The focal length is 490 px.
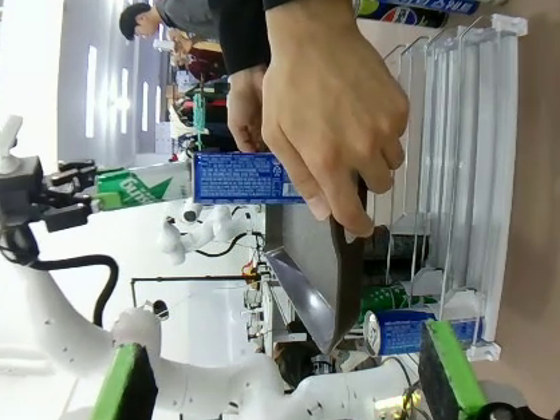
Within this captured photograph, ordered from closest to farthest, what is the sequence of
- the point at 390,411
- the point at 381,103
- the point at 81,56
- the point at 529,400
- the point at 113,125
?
1. the point at 381,103
2. the point at 529,400
3. the point at 390,411
4. the point at 81,56
5. the point at 113,125

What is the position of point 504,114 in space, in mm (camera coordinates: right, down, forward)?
(242, -105, 482)

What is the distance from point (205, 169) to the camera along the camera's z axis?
49.8 centimetres

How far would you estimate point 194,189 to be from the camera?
0.497m

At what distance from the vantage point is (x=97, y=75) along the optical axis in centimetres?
480.1

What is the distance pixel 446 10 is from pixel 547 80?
7.34 inches

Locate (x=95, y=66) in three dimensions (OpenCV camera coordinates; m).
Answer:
(-1.955, -1.513, 4.749)

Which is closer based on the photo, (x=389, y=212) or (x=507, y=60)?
(x=507, y=60)

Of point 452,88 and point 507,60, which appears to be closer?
point 507,60

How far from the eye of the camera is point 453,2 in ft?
1.710

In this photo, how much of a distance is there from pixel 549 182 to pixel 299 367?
118.36 inches

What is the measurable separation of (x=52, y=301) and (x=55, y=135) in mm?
3594

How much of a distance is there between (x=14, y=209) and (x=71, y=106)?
411.0 centimetres

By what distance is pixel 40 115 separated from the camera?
12.700 feet

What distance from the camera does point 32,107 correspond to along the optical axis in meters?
3.846

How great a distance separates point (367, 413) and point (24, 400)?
12.102 ft

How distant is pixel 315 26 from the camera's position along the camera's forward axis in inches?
12.59

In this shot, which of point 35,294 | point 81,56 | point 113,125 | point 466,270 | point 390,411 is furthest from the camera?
point 113,125

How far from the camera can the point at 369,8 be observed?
0.579 meters

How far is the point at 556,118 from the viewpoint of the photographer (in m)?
0.404

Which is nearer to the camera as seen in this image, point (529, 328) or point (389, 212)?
point (529, 328)

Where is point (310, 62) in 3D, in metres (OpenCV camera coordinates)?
(0.020, -0.102, 0.325)

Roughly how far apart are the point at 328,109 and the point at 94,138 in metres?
5.029
